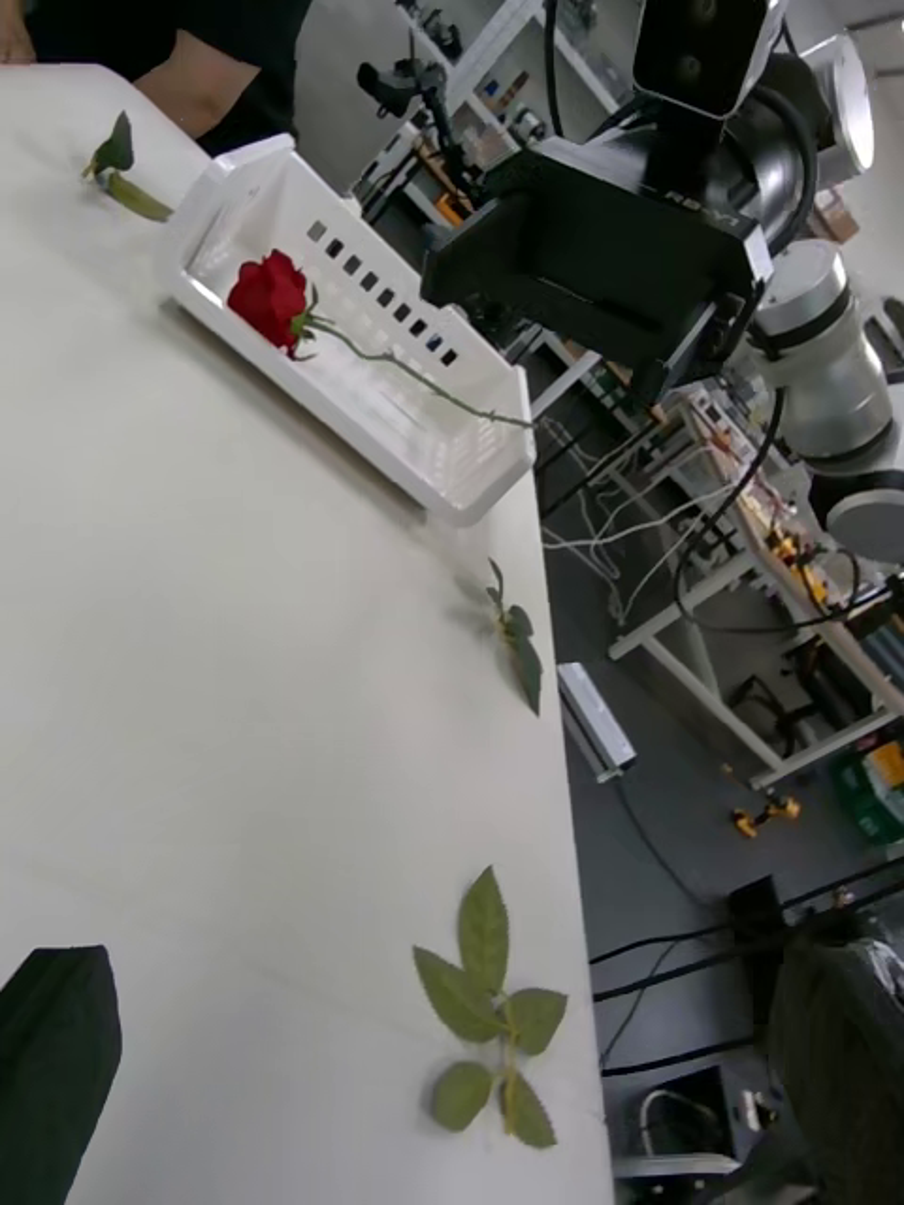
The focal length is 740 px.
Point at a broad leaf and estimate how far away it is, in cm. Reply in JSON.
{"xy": [481, 917], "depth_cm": 45.6}
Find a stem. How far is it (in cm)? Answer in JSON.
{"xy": [315, 324], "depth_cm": 67.3}
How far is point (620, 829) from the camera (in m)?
2.27
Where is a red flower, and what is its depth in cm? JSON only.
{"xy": [272, 294], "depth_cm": 61.4}
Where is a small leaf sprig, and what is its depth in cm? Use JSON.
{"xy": [471, 1002], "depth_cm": 40.9}
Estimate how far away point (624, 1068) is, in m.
1.64
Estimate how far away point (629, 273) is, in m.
0.29
